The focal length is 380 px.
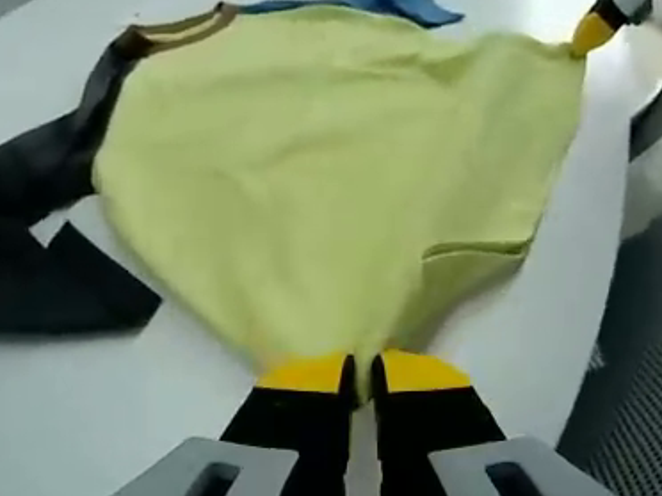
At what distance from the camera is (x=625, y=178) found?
22.8cm

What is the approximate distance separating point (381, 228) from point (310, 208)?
0.041 meters

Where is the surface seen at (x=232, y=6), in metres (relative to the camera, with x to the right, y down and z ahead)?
(-0.125, -0.279, 0.370)

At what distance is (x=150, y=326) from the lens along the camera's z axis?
16.8 centimetres

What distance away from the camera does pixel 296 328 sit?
0.523 ft

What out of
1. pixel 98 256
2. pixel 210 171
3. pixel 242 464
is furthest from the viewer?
pixel 210 171

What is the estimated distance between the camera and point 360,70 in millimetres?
291

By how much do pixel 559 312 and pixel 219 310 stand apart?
6.70 inches

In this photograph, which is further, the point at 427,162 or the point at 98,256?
the point at 427,162

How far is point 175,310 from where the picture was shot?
17.3 cm

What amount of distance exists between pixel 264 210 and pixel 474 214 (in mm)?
113

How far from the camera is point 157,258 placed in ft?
0.598

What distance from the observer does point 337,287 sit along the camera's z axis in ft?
0.565

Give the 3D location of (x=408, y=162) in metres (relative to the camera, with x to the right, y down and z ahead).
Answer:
(0.047, -0.052, 0.224)

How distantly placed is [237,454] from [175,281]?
12.6 cm

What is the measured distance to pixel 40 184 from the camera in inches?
7.55

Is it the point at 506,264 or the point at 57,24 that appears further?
the point at 57,24

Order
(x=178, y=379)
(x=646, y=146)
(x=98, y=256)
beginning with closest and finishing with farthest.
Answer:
(x=178, y=379)
(x=98, y=256)
(x=646, y=146)

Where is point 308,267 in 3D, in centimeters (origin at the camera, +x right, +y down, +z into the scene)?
(-1.1, 1.0, 18.2)

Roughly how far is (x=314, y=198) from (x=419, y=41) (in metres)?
0.234

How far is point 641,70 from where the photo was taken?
0.354 m

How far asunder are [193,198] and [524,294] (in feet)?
0.621

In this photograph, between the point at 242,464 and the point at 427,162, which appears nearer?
the point at 242,464
